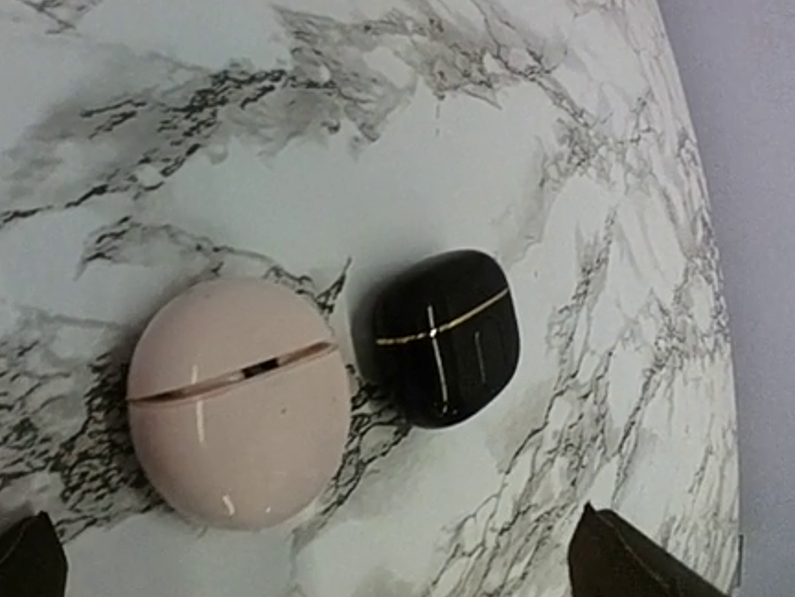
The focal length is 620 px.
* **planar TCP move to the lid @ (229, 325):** Left by 16 mm, up by 26 mm.
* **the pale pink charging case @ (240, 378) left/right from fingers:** Left by 14 mm.
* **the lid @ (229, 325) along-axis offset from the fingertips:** 32 mm.
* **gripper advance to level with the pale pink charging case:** 27 mm.
